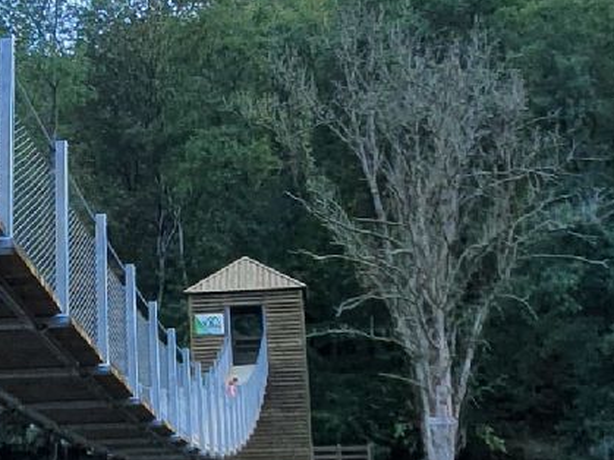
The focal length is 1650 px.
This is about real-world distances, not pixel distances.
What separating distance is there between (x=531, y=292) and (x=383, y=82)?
118 inches

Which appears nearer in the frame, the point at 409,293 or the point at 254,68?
the point at 409,293

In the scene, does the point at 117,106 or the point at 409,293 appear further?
the point at 117,106

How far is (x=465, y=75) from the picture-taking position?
17727 millimetres

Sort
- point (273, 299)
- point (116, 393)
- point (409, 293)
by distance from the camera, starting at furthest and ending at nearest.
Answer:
point (409, 293), point (273, 299), point (116, 393)

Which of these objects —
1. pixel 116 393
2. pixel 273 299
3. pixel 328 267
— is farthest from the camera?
pixel 328 267

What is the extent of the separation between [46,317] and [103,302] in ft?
2.95

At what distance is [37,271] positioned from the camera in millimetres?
5984

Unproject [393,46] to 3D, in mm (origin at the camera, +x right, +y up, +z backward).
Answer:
(923, 2029, -18469)

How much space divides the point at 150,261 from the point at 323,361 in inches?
107

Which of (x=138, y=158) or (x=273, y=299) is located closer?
(x=273, y=299)

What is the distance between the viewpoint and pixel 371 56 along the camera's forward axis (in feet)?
60.6

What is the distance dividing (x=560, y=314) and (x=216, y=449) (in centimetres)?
965

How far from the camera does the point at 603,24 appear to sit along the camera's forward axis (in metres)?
21.3

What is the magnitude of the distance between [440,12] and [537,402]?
215 inches

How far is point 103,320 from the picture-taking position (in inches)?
287

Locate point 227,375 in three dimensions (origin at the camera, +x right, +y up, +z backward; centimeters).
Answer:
(-56, -102, -1155)

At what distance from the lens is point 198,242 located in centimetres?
2222

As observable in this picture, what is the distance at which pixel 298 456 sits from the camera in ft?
44.7

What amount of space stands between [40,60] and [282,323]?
9.40 meters

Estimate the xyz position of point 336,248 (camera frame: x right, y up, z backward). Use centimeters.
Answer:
(34, -23, -2124)

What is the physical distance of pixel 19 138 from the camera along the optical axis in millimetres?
6042

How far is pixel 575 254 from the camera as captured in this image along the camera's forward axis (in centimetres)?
1950
